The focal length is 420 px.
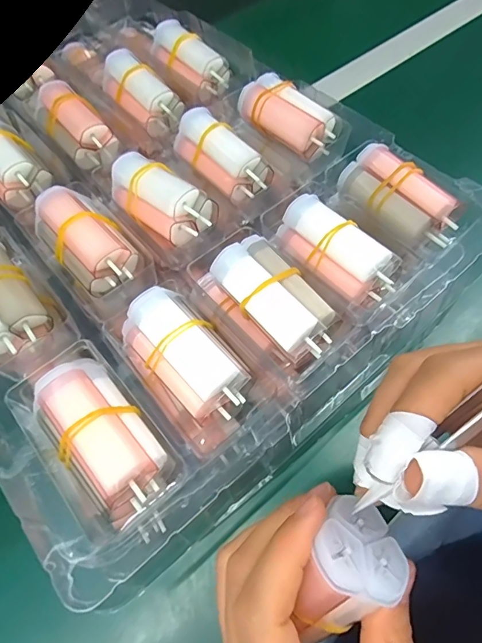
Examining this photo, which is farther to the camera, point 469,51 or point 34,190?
point 469,51

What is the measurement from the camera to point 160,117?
11.70 inches

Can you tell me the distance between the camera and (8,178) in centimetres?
25.9

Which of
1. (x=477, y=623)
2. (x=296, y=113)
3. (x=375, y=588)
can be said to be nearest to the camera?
(x=375, y=588)

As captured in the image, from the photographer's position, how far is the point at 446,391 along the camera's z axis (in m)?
0.14

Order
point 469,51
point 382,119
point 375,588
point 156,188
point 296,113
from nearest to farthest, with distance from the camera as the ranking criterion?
point 375,588, point 156,188, point 296,113, point 469,51, point 382,119

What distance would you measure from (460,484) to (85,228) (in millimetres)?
208

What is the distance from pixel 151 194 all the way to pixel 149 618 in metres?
0.23

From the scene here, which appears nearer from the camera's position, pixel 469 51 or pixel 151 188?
pixel 151 188

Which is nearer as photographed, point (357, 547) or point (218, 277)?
point (357, 547)

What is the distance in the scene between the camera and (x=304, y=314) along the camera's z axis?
201 mm

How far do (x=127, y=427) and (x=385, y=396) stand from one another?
10.9cm

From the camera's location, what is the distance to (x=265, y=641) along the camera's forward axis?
13.1 centimetres

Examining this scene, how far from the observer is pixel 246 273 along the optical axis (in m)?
0.21

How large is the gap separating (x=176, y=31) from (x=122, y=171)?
14.5 cm

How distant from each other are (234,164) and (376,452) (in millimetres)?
183

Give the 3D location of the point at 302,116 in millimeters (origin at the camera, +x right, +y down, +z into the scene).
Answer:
(39, -129, 268)

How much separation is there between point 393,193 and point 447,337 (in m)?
0.12

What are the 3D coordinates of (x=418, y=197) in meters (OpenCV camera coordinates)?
(0.096, -0.067, 0.230)

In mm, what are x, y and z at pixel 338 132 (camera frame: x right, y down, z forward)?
(64, -124, 278)

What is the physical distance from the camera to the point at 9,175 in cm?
25.9

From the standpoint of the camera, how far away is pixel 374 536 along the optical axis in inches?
6.17

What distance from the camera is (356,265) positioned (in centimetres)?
21.7
